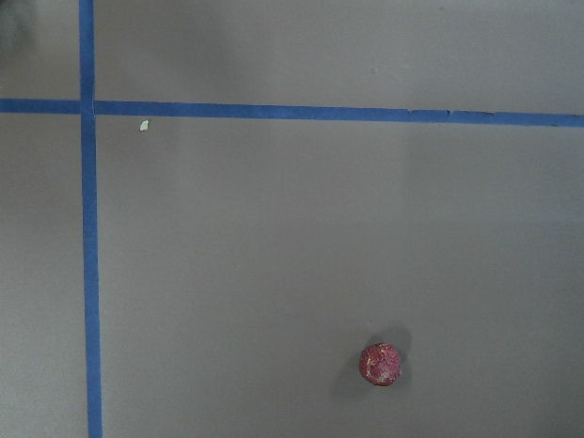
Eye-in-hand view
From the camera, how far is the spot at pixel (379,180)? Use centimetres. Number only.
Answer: 33.1
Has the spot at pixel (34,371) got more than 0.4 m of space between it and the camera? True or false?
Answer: false
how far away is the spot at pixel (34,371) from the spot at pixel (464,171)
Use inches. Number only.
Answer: 13.8
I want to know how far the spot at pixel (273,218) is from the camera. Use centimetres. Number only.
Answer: 32.4
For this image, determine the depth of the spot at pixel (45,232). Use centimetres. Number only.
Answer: 30.7
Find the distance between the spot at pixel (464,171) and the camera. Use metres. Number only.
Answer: 0.338
